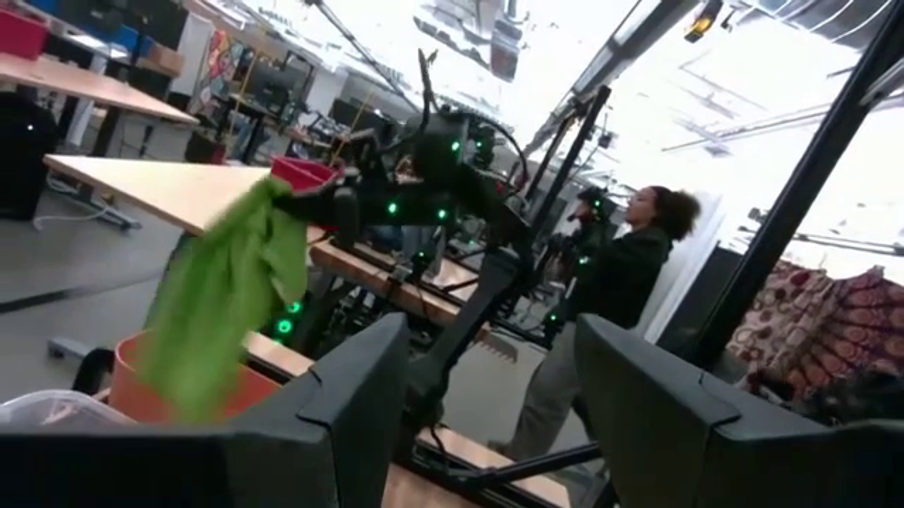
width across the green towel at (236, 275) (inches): 4.6
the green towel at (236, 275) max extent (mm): 243
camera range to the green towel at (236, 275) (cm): 51.5
